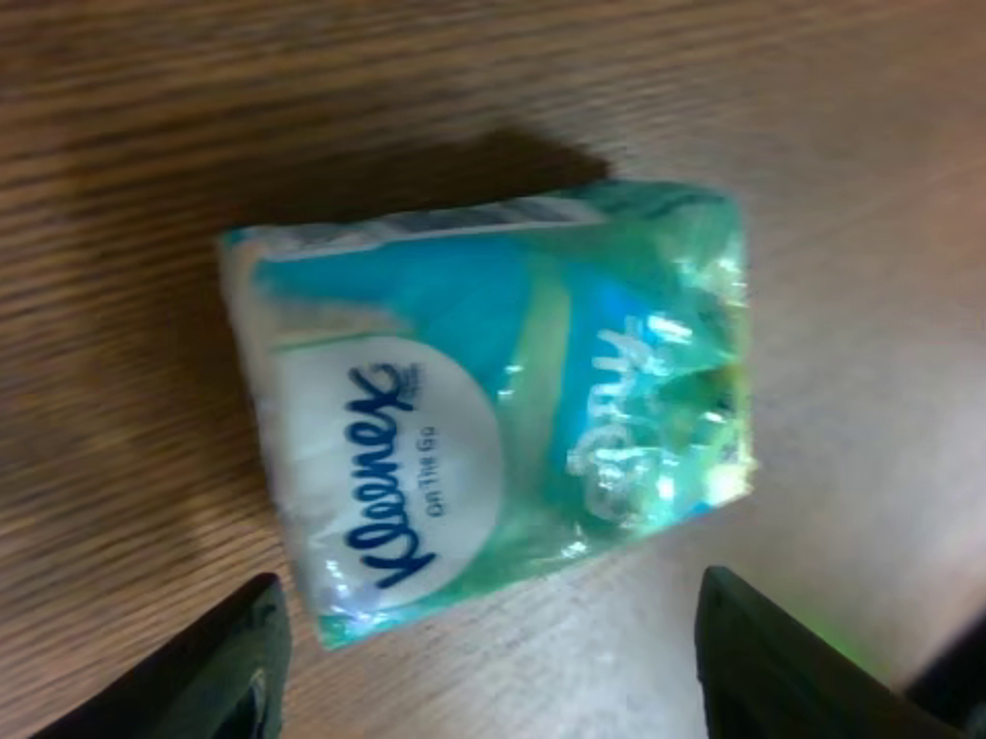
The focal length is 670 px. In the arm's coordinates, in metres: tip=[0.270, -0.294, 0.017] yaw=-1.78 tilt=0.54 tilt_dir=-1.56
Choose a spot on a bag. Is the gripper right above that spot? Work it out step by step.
Bag: pixel (491, 347)
Spot straight below the gripper: (408, 510)
Error right in the image ~ -0.002 m
Error up in the image ~ 0.040 m
Image right, in the arm's axes = (cos(yaw), sin(yaw)) = (cos(-1.78), sin(-1.78)) = (-0.208, -0.978)
Image up, in the arm's axes = (-sin(yaw), cos(yaw)) = (0.978, -0.208)
Move = error right * image right + error up * image up = -0.002 * (-0.208, -0.978) + 0.040 * (0.978, -0.208) = (0.040, -0.006) m
Target = tip + move = (0.270, -0.294) + (0.040, -0.006) = (0.310, -0.300) m
Distance to move = sqrt(0.040**2 + (-0.006)**2) = 0.040 m
Lined up (within 0.02 m)? 0.040 >= 0.02, so no
